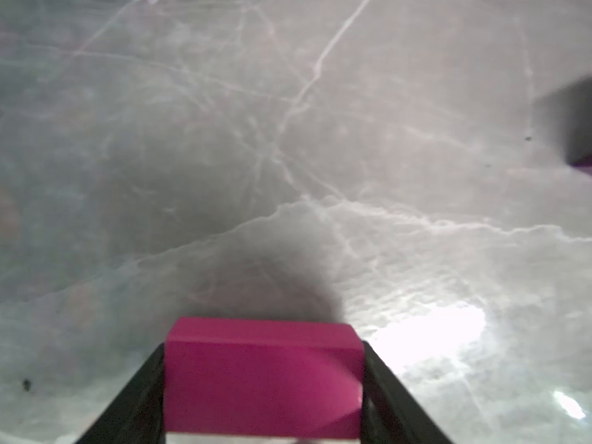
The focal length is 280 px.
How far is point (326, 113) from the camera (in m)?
0.098
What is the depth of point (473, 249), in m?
0.102
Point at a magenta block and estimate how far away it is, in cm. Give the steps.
Location: (257, 378)
Opposite edges: (165, 374), (361, 383)
Apparent size = sqrt((361 - 165)^2 + (383 - 374)^2) = 196 px
True size ≈ 5.6 cm
Distance from the camera = focal length * true size / apparent size = 280 * 5.6 / 196 = 8.0 cm
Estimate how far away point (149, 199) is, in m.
0.098
